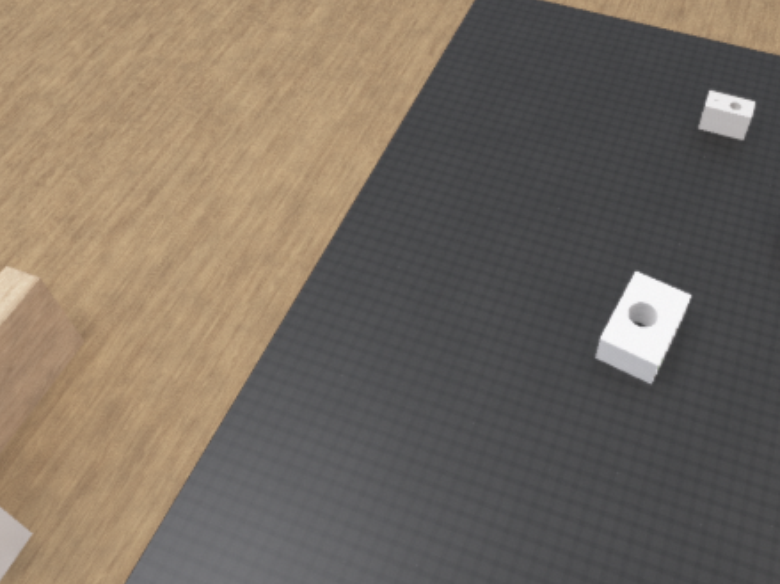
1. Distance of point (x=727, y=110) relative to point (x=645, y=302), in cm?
33 cm
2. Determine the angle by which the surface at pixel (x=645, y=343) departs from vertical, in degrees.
90°
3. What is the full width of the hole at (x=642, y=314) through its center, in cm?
3 cm
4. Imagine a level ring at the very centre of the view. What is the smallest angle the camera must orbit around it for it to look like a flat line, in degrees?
56°
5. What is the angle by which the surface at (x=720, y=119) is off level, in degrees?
89°
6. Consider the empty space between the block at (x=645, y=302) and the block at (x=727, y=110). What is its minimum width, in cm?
29 cm
